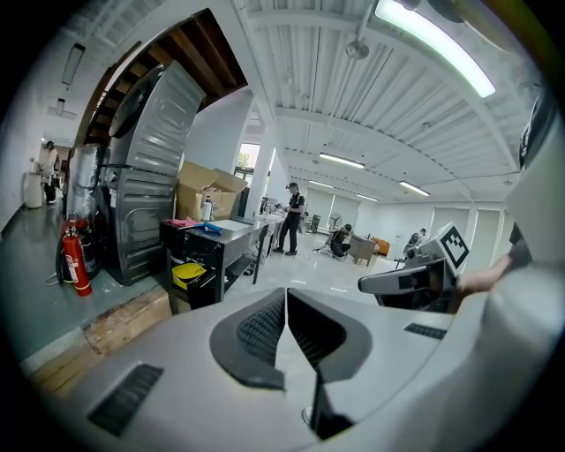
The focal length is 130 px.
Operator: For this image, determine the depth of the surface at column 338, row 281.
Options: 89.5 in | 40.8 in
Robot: 89.5 in
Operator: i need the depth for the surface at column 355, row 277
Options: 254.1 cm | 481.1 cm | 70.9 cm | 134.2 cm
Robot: 254.1 cm
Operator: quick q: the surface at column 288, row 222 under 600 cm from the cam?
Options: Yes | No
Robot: Yes
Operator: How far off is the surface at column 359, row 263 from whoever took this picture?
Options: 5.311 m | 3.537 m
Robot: 3.537 m
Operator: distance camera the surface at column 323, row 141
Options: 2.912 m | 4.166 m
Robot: 2.912 m
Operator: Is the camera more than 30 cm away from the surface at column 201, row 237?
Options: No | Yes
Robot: Yes
